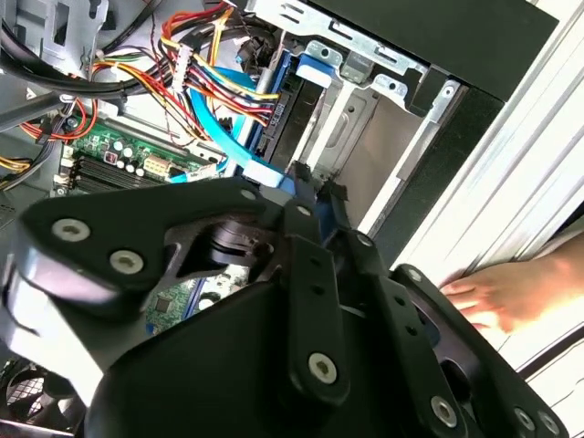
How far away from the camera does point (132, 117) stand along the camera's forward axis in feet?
1.092

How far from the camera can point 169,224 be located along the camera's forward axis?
0.083 m

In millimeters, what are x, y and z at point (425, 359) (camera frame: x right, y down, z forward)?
(29, 31, 77)

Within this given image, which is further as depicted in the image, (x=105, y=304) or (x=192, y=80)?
(x=192, y=80)

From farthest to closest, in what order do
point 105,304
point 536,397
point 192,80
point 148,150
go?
point 148,150
point 192,80
point 536,397
point 105,304

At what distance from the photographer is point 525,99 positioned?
0.336 m

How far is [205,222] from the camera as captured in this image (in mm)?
94

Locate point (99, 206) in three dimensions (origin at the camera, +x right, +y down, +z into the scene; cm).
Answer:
(-4.1, -0.2, 7.7)

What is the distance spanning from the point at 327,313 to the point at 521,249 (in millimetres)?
429

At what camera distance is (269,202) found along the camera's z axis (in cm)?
12.0

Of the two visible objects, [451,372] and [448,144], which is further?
[448,144]

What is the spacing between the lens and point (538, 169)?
1.210 ft

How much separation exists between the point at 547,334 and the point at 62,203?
1.994ft

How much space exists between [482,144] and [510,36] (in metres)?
0.229

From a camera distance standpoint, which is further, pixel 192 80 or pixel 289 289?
pixel 192 80

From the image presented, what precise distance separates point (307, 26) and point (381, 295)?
119 millimetres

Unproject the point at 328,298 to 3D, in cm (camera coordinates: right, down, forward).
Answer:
(0.9, 1.8, 8.1)

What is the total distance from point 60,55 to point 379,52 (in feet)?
0.761

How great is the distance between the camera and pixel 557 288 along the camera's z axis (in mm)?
388

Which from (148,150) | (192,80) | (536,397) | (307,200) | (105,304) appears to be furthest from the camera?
(148,150)

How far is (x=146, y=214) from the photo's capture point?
8.2cm

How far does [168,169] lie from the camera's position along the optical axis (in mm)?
343

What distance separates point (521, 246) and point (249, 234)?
416 mm
